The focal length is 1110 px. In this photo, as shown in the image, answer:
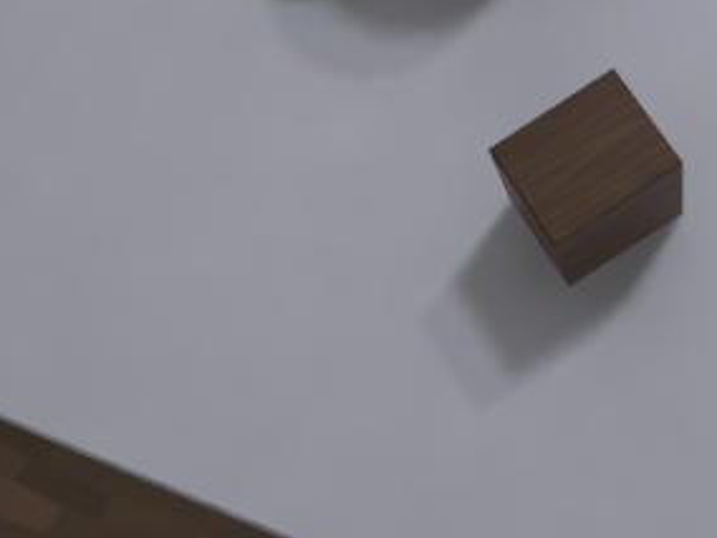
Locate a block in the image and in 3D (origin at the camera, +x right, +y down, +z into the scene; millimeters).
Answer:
(592, 178), at (80, -31, 374)

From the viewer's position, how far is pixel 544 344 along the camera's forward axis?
420 mm

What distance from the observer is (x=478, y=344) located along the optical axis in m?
0.427

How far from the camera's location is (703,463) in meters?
0.392

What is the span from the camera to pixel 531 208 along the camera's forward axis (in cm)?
37.7

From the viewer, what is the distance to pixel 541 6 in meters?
0.458

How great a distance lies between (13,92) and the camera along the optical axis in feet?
1.693

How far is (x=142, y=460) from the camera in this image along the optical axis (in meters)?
0.453
